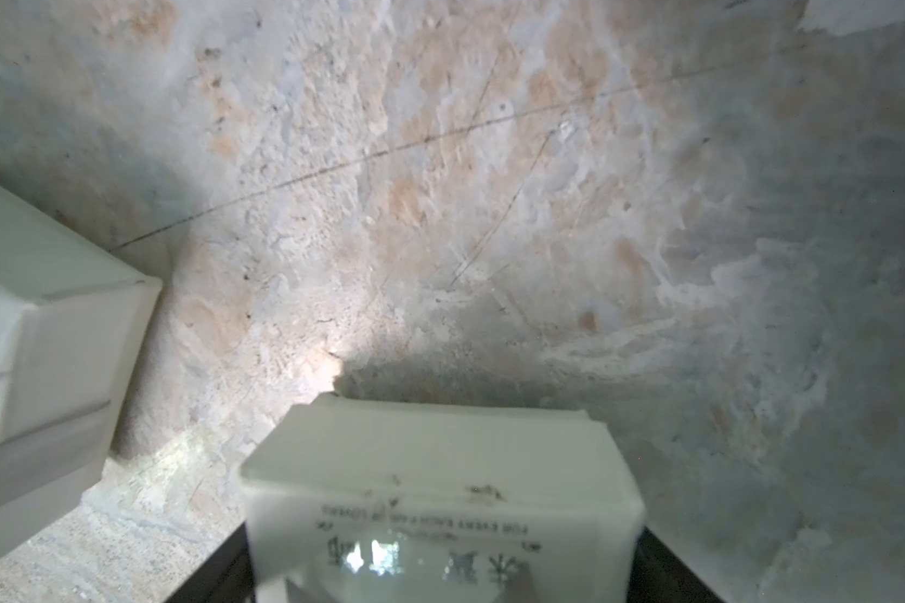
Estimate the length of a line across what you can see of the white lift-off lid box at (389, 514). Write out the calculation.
Actual size ~ 7.1 cm
Opposite edges: (247, 512), (643, 520)
Apparent size = sqrt((643 - 247)**2 + (520 - 512)**2) = 396 px
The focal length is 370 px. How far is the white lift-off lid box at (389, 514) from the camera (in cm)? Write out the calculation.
Distance from the camera = focal length * actual size / apparent size = 370 * 7.1 / 396 = 6.6 cm
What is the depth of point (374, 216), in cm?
9.6
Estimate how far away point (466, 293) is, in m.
0.10
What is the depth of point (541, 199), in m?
0.09
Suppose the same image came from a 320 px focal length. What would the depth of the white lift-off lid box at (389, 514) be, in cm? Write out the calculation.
Distance from the camera = focal length * actual size / apparent size = 320 * 7.1 / 396 = 5.7 cm
